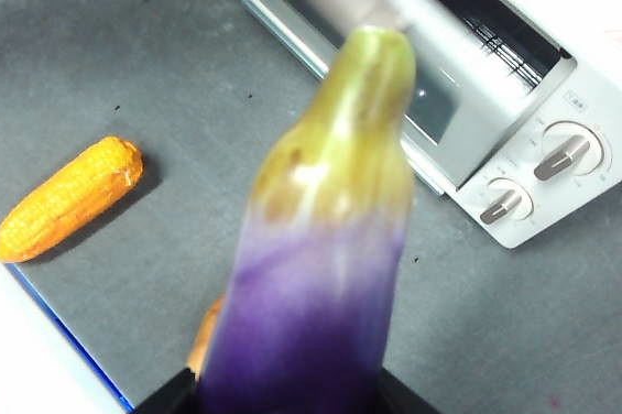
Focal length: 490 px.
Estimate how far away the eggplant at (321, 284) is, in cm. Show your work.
Actual size ≈ 3.3 cm
Edge pixels: (233, 271), (392, 295)
Size in the image = √((392 − 233)² + (295 − 271)²) = 161 px
Depth = focal length × actual size ÷ size in the image = 490 × 3.3 ÷ 161 = 10.0 cm
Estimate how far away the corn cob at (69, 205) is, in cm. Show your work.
Actual size ≈ 4.2 cm
Edge pixels: (48, 179), (83, 223)
Size in the image = √((83 − 48)² + (223 − 179)²) = 56 px
Depth = focal length × actual size ÷ size in the image = 490 × 4.2 ÷ 56 = 36.8 cm
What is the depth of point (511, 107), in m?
0.314
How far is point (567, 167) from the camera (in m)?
0.306
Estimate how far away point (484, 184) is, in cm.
37.7
